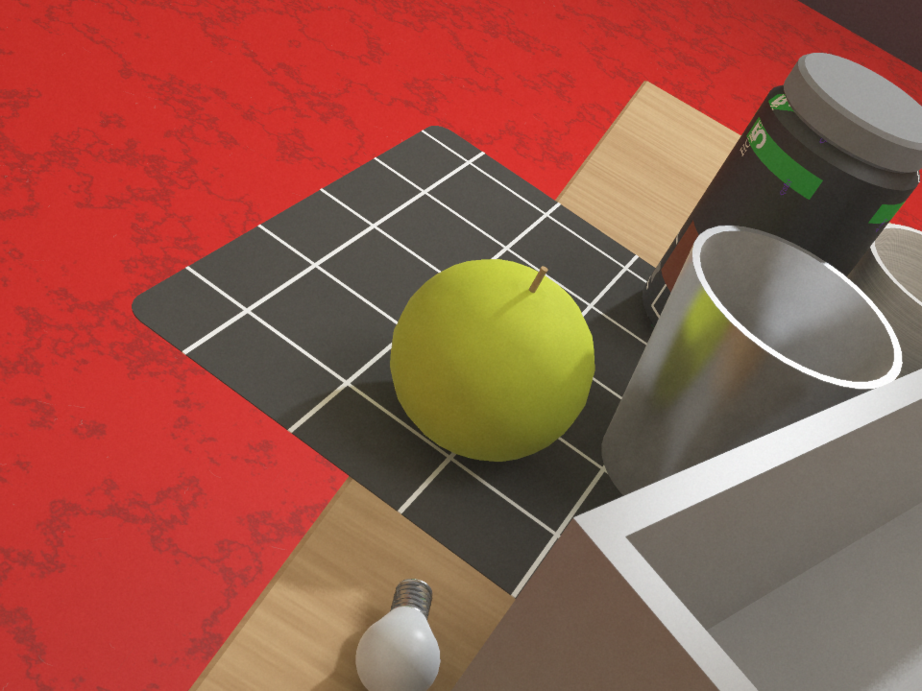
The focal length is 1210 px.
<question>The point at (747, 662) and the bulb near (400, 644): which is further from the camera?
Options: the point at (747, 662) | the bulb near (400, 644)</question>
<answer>the point at (747, 662)</answer>
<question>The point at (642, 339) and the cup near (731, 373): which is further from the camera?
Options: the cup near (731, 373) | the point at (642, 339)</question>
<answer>the point at (642, 339)</answer>
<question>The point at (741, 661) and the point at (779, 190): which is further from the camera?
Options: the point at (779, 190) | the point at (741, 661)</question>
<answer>the point at (779, 190)</answer>
